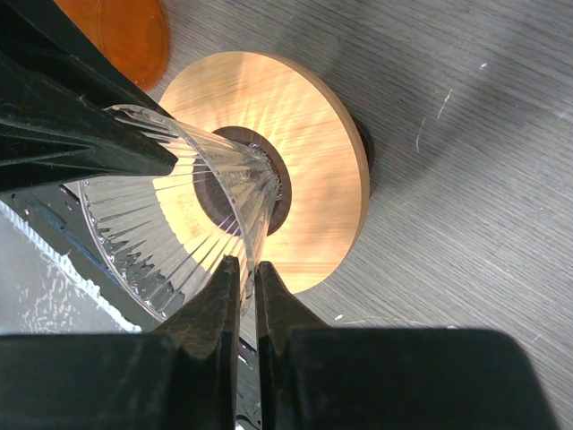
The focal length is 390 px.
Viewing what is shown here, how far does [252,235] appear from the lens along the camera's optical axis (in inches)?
5.12

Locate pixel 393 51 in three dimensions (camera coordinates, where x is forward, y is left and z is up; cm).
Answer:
(22.0, -5.9, 9.1)

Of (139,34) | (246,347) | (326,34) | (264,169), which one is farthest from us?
(139,34)

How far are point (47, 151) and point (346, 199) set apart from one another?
11.0 cm

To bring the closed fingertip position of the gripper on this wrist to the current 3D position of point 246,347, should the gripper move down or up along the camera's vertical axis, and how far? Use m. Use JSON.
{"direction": "down", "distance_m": 0.017}

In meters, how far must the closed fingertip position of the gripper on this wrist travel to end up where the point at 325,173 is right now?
0.049

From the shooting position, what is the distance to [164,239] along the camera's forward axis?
0.186m

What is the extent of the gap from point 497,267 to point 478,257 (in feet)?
0.037

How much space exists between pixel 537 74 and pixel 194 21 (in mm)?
213

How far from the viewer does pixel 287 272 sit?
0.613 ft

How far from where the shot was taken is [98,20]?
0.246 m

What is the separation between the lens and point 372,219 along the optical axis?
0.262m

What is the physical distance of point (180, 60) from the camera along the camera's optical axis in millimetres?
290

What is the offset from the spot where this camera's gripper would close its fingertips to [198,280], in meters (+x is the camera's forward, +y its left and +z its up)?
(0.035, 0.028, -0.012)

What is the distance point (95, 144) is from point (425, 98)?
176 millimetres

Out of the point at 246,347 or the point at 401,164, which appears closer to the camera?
the point at 246,347

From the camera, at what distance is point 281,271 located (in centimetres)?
18.9

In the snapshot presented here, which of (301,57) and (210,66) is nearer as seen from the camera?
(210,66)

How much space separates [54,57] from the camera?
113 millimetres

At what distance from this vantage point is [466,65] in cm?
20.7

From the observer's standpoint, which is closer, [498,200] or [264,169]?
[264,169]

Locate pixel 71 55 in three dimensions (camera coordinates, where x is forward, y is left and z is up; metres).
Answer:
(0.114, 0.066, 0.049)

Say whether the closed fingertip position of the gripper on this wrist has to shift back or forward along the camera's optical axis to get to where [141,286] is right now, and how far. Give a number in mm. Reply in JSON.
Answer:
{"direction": "forward", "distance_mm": 26}

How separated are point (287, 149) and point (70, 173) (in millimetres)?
87

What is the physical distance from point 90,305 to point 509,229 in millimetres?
476

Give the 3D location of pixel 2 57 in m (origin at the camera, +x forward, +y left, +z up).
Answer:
(0.090, 0.070, 0.039)

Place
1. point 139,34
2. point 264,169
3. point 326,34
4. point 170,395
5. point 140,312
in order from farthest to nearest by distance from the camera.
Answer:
point 140,312 > point 139,34 > point 326,34 > point 264,169 > point 170,395
